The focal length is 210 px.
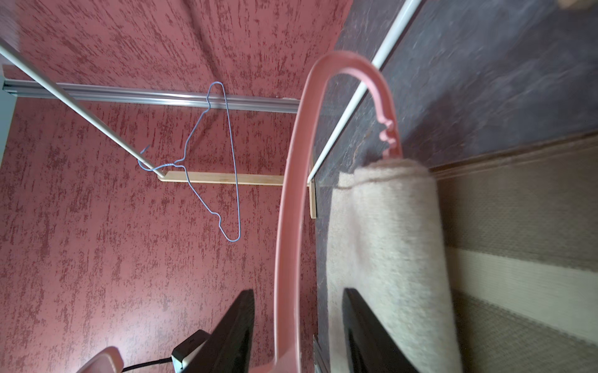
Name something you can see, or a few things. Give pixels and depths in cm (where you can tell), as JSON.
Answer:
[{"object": "hanger", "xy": [288, 226]}, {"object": "scarf", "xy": [388, 242], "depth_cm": 16.4}]

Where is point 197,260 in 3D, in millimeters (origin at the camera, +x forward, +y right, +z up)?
(654, -304, -227)

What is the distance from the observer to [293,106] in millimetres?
760

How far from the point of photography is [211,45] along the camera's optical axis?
52.4 centimetres

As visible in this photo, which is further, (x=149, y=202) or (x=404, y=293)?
(x=149, y=202)

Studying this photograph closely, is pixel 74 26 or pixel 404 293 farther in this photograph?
pixel 74 26

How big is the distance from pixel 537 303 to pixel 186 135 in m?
0.806

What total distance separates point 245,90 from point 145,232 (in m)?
0.525

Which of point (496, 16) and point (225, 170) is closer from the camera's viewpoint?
point (496, 16)

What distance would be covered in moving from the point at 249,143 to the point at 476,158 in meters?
0.661

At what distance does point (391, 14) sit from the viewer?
0.271 m

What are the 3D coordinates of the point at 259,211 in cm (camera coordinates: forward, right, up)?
(70.6, -11.9, -9.0)

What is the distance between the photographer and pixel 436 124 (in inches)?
7.83

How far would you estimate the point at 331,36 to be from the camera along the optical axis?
19.97 inches

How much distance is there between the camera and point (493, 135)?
0.490ft

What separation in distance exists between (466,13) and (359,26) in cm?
23.2

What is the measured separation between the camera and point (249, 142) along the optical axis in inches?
29.13

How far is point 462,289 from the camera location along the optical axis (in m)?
0.162
